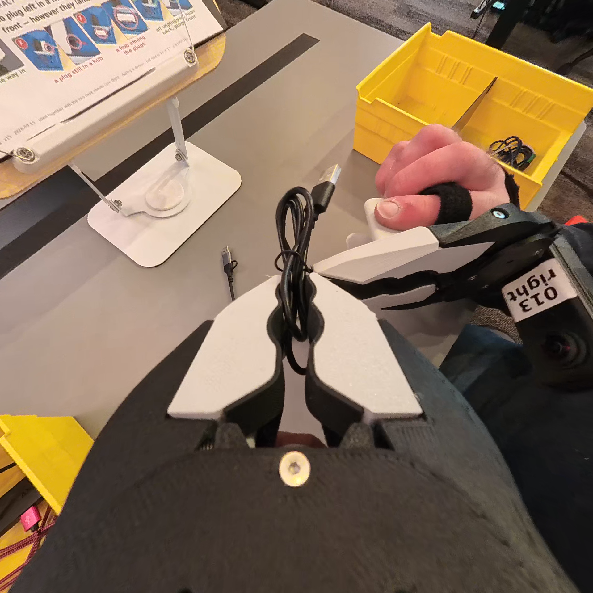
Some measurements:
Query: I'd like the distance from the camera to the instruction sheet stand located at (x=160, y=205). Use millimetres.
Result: 405 mm
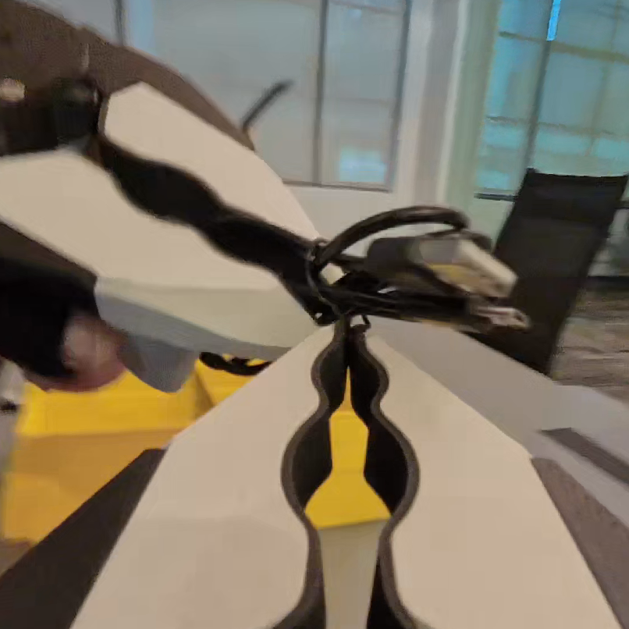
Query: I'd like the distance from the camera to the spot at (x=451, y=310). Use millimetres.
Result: 121 mm
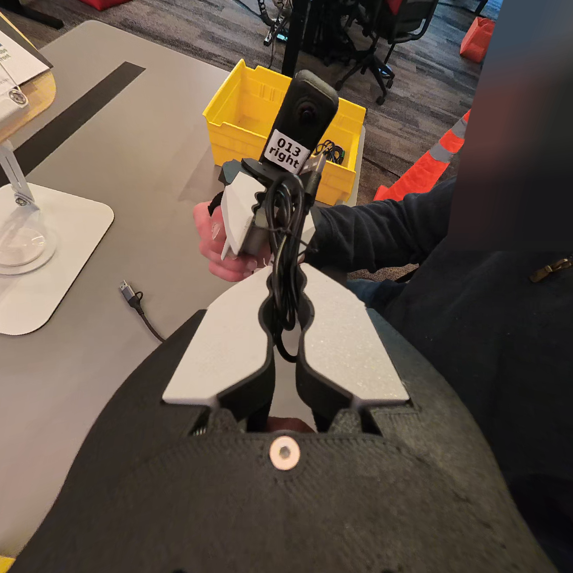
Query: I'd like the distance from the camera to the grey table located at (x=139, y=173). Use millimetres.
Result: 448 mm
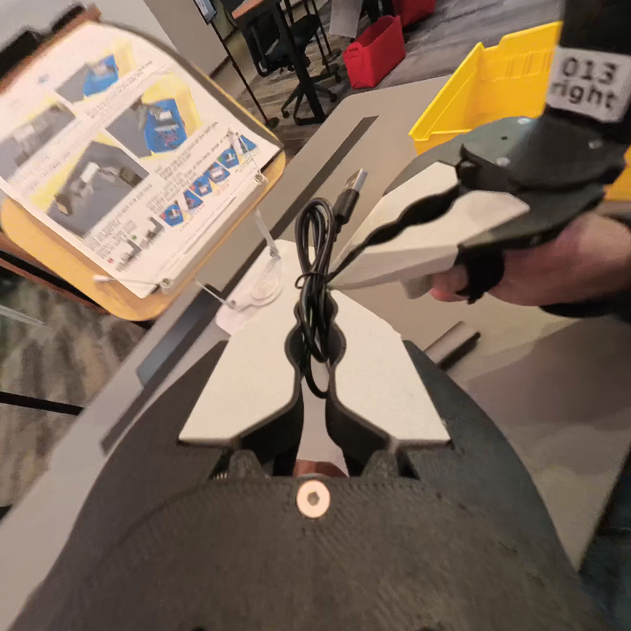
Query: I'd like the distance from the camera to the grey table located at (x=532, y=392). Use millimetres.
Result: 262 mm
